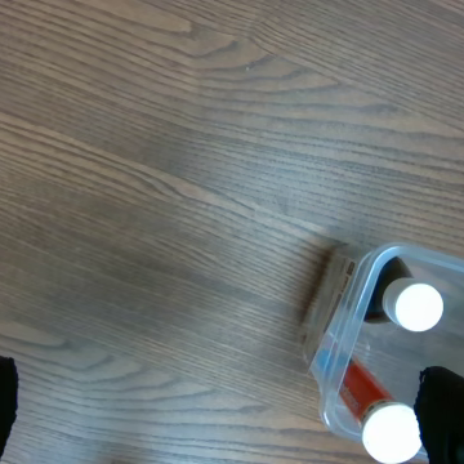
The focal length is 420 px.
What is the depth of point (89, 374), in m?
0.357
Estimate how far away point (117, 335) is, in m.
0.355
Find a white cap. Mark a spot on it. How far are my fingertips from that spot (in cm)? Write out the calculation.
Where the fingertips would meet: pixel (211, 381), depth ≈ 9.5 cm
White cap: pixel (413, 300), depth ≈ 24.7 cm
Ahead = object depth − fingertip depth = 24.7 − 9.5 = 15.2 cm
Right of the fingertips ≈ 11.8 cm
Down from the fingertips ≈ 0.6 cm
Straight-line distance = √(ahead² + right² + down²) = √(15.2² + 11.8² + 0.6²) = 19.3 cm
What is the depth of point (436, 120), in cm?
35.6
